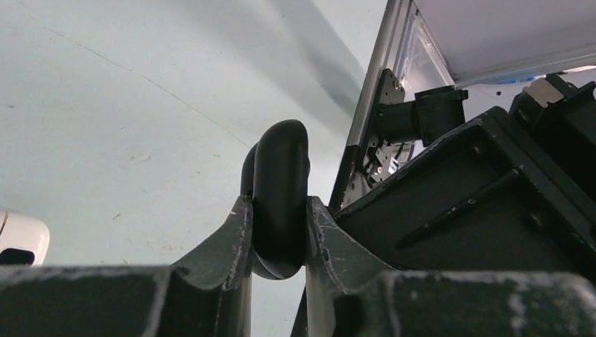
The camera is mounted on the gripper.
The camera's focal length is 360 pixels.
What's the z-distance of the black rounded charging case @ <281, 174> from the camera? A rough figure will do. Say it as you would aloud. Five inches.
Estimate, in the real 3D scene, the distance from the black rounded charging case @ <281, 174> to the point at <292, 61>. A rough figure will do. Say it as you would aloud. Fourteen inches.
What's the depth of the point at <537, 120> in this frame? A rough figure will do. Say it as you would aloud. Four inches.
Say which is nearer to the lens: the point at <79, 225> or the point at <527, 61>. The point at <79, 225>.
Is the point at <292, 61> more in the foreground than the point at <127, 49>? No.
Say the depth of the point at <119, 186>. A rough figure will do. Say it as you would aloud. Eleven inches.
